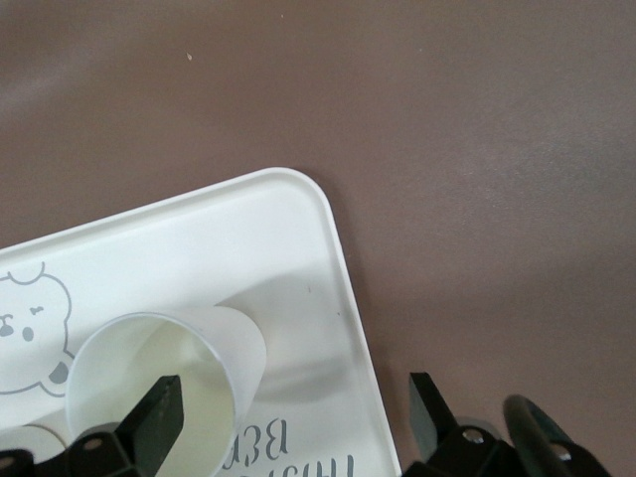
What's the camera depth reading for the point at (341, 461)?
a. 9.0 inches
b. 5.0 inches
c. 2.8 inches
a
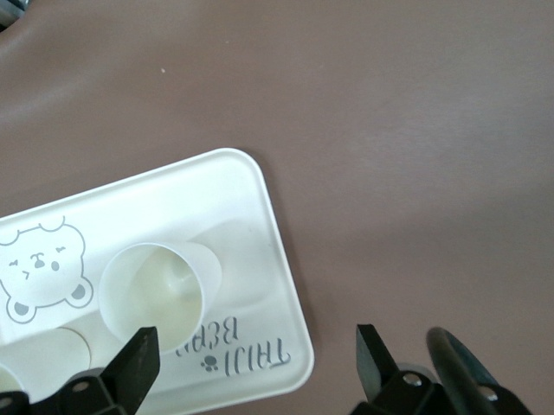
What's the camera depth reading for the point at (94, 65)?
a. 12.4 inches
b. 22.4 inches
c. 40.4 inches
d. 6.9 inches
a
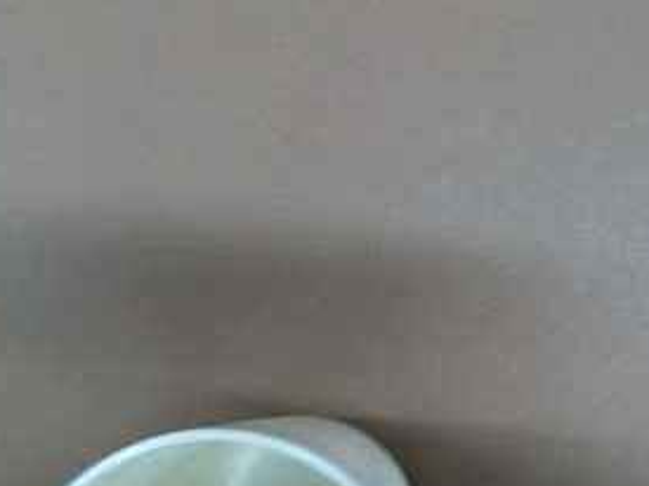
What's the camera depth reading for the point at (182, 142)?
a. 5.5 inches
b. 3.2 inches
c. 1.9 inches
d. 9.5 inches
d
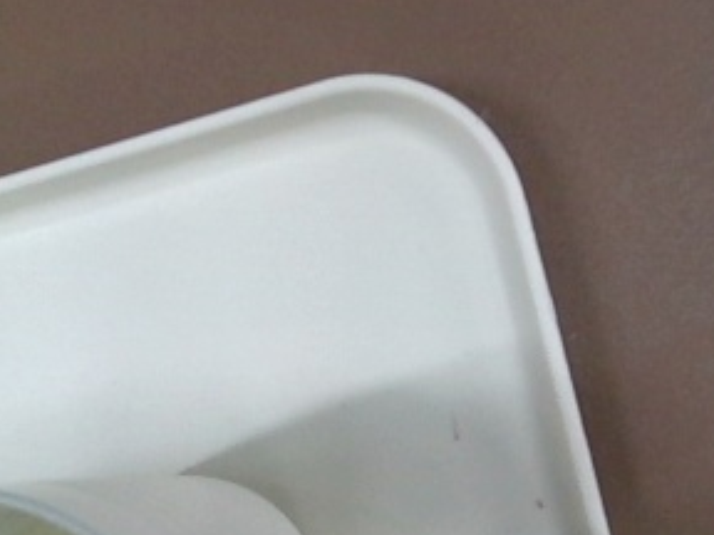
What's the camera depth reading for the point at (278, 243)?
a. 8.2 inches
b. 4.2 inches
a
